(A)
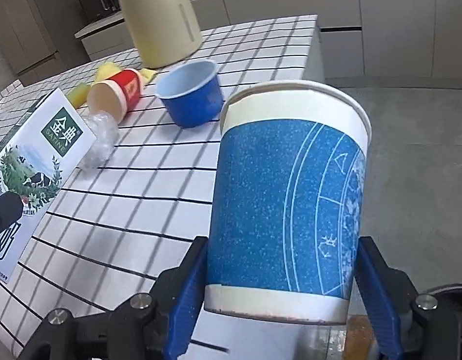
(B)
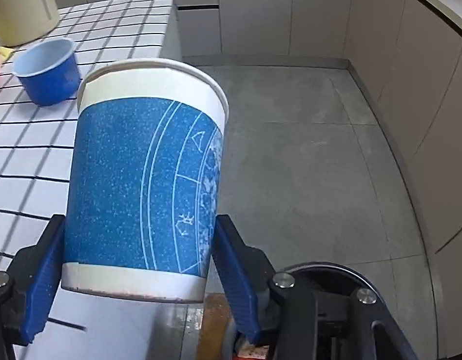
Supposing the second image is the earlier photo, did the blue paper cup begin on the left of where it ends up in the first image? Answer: yes
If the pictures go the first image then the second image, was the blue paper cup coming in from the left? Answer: no
